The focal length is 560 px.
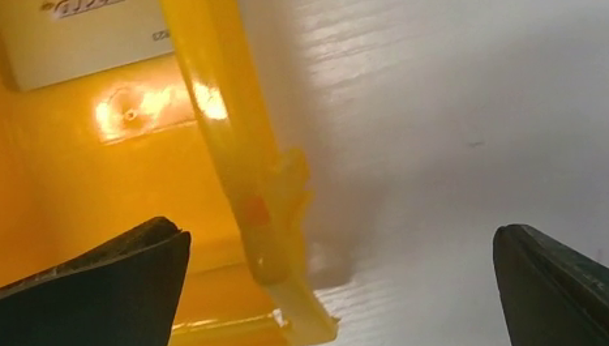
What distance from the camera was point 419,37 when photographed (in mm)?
196

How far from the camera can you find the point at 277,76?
0.675 feet

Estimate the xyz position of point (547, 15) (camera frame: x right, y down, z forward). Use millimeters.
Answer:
(84, -55, 188)

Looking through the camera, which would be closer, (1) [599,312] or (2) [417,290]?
(1) [599,312]

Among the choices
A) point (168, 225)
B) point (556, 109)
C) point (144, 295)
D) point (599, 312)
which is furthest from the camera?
point (556, 109)

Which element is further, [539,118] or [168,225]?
[539,118]

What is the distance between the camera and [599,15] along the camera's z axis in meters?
0.186

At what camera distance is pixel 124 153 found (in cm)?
21.1

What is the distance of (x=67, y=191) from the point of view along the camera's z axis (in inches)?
8.64

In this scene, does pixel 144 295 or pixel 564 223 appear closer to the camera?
pixel 144 295

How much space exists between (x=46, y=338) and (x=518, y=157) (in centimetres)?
16.3

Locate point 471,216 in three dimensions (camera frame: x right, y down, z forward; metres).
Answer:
(0.062, 0.016, 0.203)

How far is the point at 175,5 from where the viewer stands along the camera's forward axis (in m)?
0.133

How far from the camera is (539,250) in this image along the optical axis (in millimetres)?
117

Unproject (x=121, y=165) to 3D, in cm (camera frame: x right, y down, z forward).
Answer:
(-6.7, -0.3, 21.2)

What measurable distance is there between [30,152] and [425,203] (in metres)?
0.149

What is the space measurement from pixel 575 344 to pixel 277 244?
7.3cm

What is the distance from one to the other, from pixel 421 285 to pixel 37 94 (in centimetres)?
15.8

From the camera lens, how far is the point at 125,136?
0.210m

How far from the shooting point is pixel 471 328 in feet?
0.689

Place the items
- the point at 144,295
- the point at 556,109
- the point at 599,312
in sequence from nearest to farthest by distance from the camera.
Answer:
the point at 599,312
the point at 144,295
the point at 556,109

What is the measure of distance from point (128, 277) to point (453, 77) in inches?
5.19

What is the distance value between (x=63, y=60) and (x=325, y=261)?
12.0cm
